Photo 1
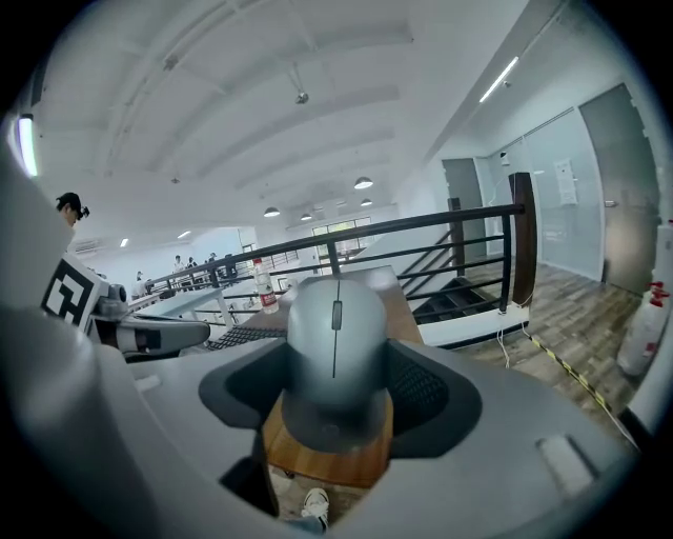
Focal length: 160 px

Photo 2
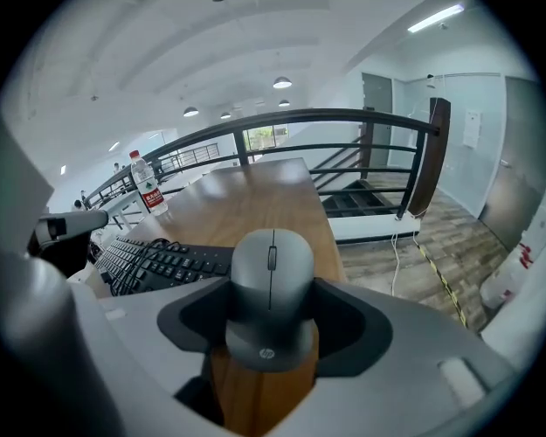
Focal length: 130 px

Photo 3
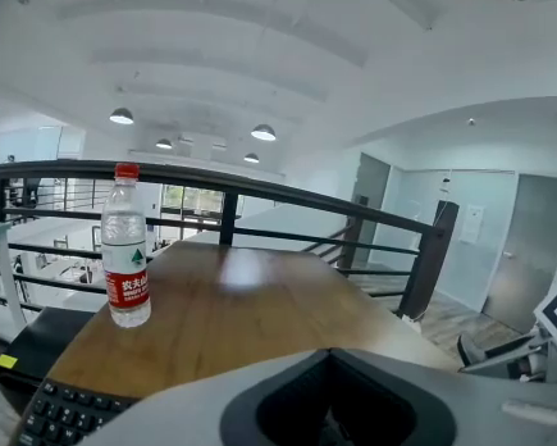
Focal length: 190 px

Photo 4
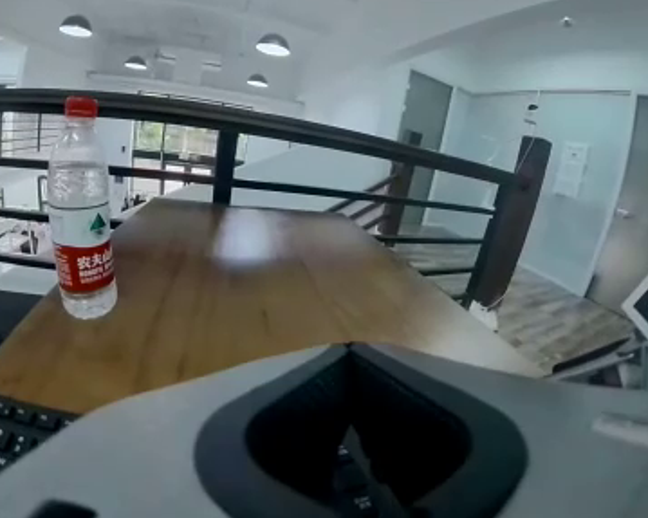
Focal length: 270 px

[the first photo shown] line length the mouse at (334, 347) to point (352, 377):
0.02 m
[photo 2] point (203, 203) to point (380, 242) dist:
1.44 m
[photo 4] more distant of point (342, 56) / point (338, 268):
Point (342, 56)
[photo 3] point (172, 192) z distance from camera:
7.35 m
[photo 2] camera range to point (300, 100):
4.59 m
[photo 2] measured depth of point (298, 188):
0.38 m
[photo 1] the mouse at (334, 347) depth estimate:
0.08 m
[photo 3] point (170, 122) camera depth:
5.78 m
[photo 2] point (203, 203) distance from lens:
0.39 m
